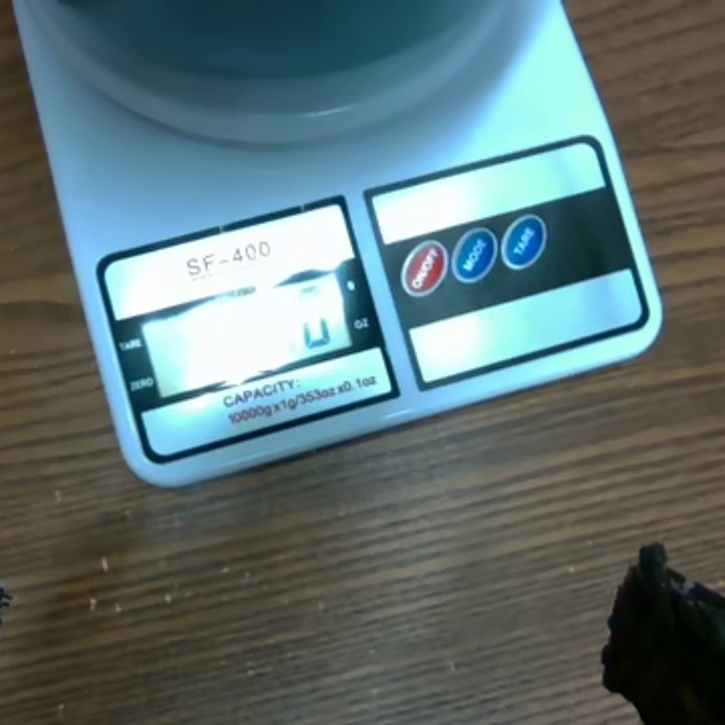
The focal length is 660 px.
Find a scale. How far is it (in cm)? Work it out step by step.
Pixel: (357, 244)
Opposite edges: (71, 250), (603, 117)
Size in pixels = sqrt((603 - 71)^2 + (250 - 117)^2) = 548 px
True size ≈ 15.1 cm
Depth = focal length * true size / size in pixels = 660 * 15.1 / 548 = 18.2 cm
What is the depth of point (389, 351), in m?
0.175
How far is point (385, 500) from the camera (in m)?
0.183
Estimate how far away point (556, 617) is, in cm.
17.9
